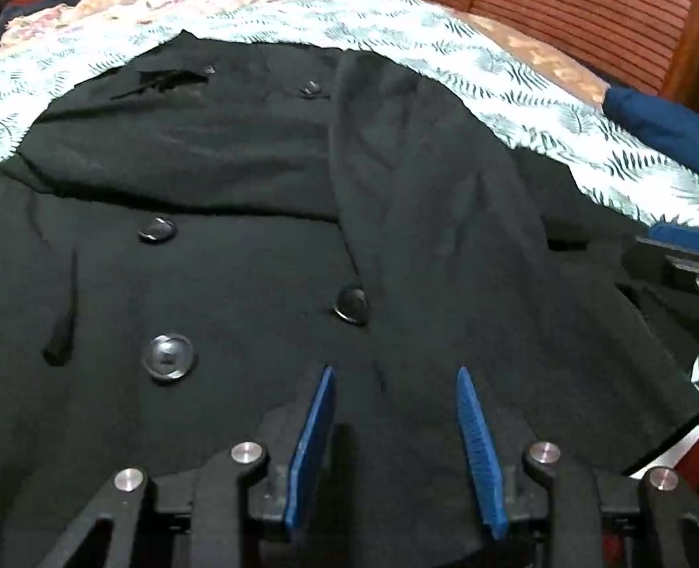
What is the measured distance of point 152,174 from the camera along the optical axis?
0.256m

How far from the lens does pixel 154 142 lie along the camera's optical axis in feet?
0.981

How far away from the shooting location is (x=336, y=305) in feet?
0.629

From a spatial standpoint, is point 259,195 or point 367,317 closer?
point 367,317

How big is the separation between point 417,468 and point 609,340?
0.342 ft

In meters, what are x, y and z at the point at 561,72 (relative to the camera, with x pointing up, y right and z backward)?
(0.367, 0.357, -0.563)

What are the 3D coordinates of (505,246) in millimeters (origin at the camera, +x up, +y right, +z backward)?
(20, 83, -204)

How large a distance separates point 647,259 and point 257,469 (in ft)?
0.529

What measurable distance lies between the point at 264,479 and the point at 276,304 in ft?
0.388

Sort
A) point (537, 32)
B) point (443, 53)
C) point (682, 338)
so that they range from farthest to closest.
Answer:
point (537, 32) → point (443, 53) → point (682, 338)

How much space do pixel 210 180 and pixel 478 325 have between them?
0.629 ft

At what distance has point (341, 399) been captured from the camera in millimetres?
154

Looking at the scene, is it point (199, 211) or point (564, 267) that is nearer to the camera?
point (564, 267)

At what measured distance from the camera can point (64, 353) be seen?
145 mm

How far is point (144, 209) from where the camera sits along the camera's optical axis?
23.8 cm

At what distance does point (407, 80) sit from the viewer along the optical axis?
0.396 m

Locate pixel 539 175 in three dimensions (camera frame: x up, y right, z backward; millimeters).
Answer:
(75, 130, -251)

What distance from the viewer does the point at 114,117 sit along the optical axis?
0.325 metres

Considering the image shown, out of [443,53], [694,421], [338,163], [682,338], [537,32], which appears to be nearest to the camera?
[694,421]

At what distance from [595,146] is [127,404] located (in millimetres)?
517

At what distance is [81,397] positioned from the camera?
133 mm

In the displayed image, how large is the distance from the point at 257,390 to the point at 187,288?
0.068 metres
